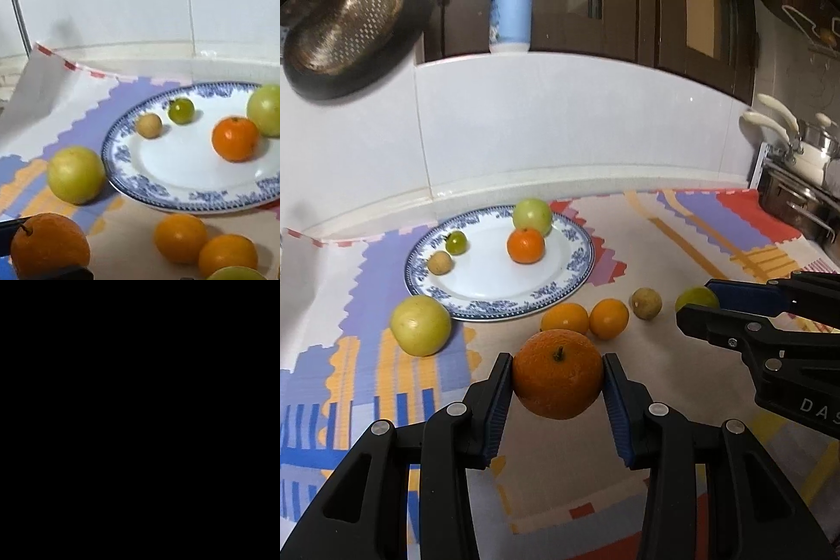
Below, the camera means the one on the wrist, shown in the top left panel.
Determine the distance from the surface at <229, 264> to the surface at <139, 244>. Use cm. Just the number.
7.9
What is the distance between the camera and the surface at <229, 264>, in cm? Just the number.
17.2
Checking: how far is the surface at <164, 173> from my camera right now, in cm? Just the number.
29.1
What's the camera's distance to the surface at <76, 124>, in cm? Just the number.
42.4
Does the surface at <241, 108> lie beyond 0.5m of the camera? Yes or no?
No
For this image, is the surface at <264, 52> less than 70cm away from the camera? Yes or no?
Yes
